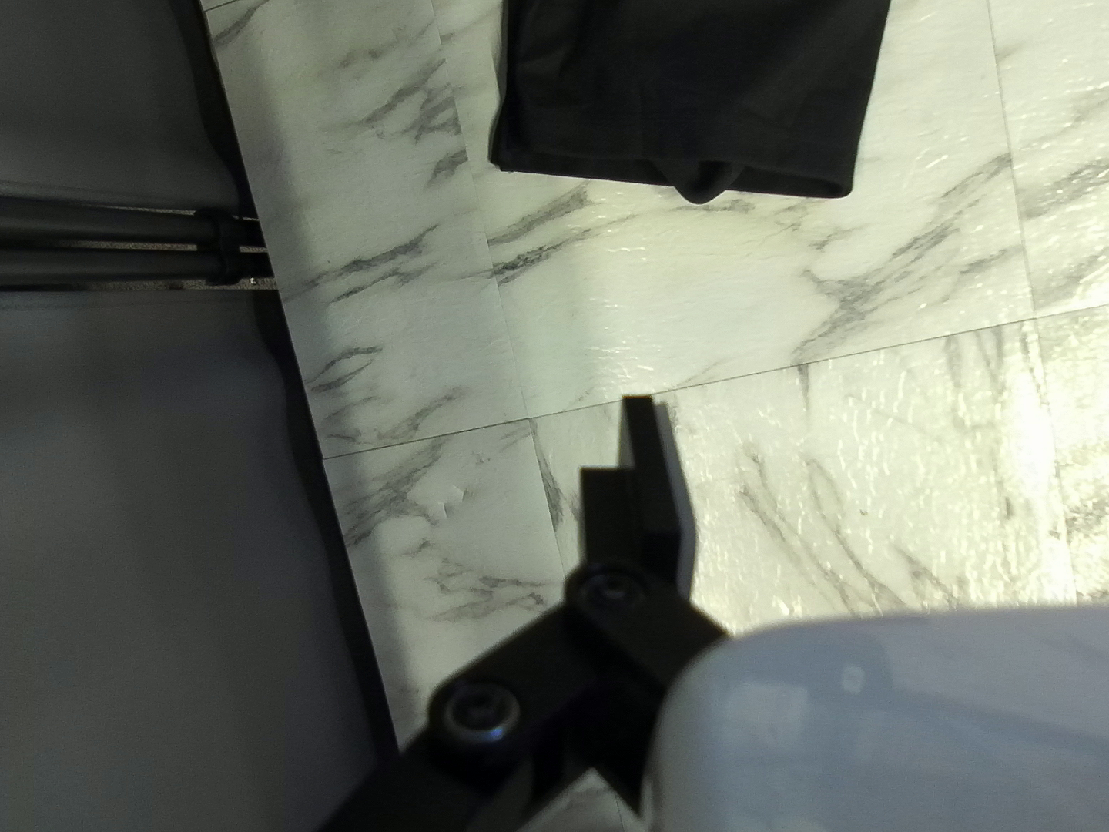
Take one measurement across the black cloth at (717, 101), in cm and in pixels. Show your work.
Physical size ≈ 21.4 cm
Edge pixels: (502, 101), (867, 101)
Size in pixels = 867 − 502 = 365 px
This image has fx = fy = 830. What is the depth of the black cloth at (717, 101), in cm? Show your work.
Distance from the camera = focal length × physical size / size in pixels = 830 × 21.4 / 365 = 48.7 cm
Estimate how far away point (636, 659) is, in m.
0.092
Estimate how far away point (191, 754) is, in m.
0.462
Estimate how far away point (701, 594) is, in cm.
55.0
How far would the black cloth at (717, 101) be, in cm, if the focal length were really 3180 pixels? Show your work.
Distance from the camera = focal length × physical size / size in pixels = 3180 × 21.4 / 365 = 186.4 cm
